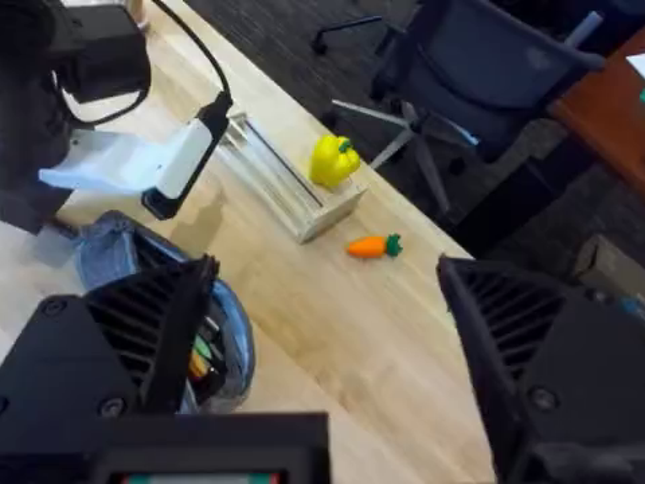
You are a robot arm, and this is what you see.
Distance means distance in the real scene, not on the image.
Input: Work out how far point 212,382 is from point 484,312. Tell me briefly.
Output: approx 405 millimetres
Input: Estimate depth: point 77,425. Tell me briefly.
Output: 103 millimetres.
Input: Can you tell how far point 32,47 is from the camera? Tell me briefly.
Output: 344 millimetres, roughly.
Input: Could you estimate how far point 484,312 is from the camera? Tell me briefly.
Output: 146 millimetres, roughly.
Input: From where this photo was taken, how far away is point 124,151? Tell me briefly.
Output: 417 millimetres, roughly.
